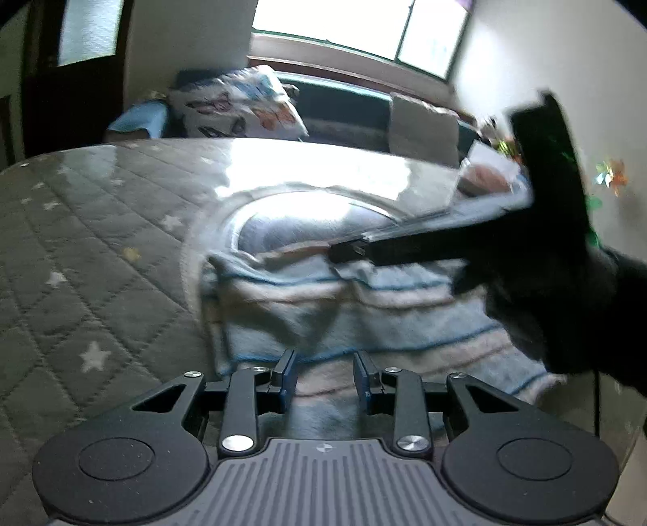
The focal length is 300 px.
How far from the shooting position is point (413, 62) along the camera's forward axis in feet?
7.483

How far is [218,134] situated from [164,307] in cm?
128.9

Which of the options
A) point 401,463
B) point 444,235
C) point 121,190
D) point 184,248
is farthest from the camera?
point 121,190

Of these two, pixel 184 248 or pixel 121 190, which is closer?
pixel 184 248

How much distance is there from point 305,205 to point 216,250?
0.137 m

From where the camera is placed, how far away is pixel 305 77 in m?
1.671

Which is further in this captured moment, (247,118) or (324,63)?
(324,63)

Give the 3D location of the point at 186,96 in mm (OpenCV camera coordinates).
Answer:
(-702, -925, 1157)

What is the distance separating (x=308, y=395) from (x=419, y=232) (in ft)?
0.366

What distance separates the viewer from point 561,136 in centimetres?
9.1

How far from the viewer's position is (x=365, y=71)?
7.075ft

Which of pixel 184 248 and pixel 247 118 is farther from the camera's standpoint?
pixel 247 118

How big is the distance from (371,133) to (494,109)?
1318 millimetres

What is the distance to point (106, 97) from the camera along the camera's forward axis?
125.0cm

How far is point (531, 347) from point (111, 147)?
0.626 meters

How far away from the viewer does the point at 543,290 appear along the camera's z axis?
0.130m

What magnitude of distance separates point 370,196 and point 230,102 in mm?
1219

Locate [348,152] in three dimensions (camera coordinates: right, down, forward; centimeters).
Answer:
(4.1, -26.4, 56.7)

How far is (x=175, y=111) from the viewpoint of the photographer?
116.2 cm

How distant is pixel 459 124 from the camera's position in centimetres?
195.8

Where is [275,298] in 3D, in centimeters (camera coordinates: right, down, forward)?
(-3.6, 1.0, 20.2)

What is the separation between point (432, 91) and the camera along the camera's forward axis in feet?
7.933

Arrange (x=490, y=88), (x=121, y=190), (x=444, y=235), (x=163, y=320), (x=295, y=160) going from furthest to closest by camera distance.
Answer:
(x=490, y=88), (x=295, y=160), (x=121, y=190), (x=163, y=320), (x=444, y=235)
